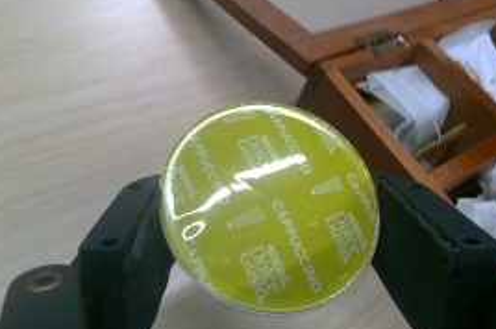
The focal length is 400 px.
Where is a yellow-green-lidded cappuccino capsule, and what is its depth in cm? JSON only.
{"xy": [269, 213], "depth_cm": 8.8}
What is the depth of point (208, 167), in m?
0.091
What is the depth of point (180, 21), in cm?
23.8
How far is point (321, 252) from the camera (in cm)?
8.7
